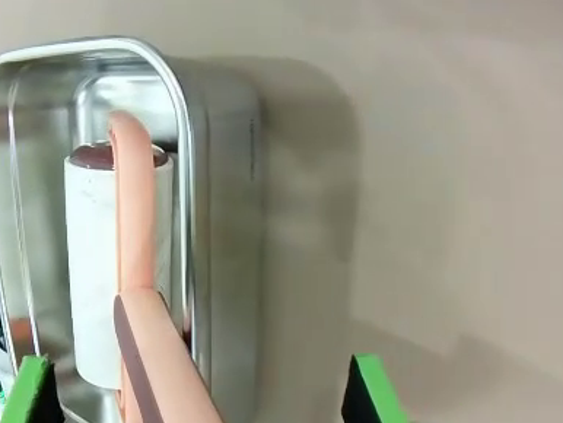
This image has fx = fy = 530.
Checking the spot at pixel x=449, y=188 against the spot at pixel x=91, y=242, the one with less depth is the spot at pixel x=449, y=188.
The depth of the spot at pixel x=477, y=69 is 15 cm.
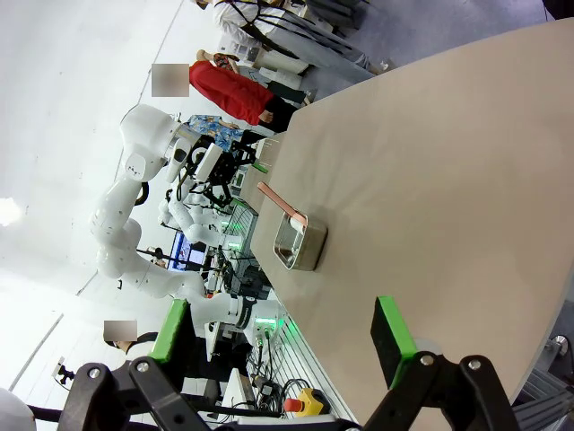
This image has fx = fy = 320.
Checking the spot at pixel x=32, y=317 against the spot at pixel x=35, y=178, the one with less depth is the spot at pixel x=32, y=317.
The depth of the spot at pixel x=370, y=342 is 46 cm.
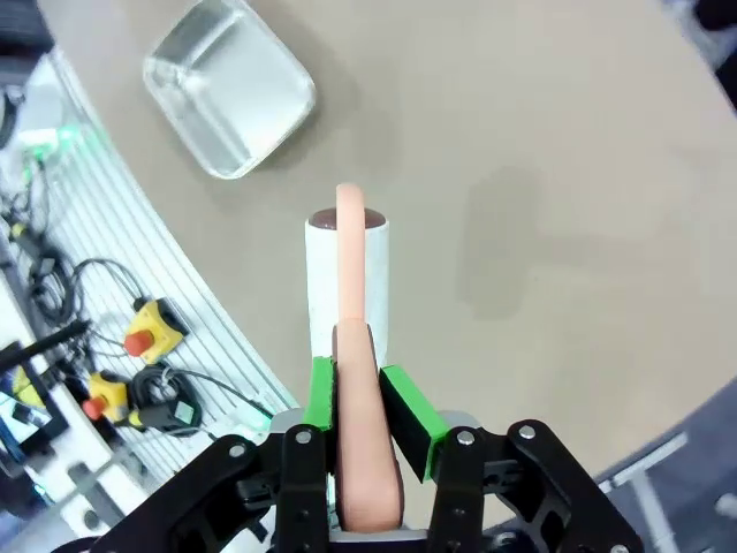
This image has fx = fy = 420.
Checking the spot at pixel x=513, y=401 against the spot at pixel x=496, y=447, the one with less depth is the spot at pixel x=496, y=447.
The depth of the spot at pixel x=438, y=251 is 40 cm.
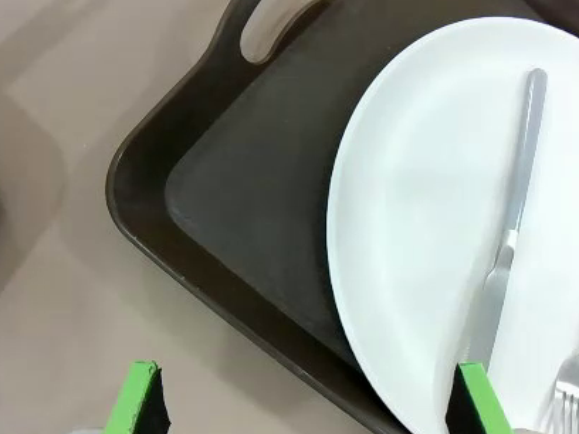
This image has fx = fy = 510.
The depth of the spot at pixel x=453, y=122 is 25 cm.
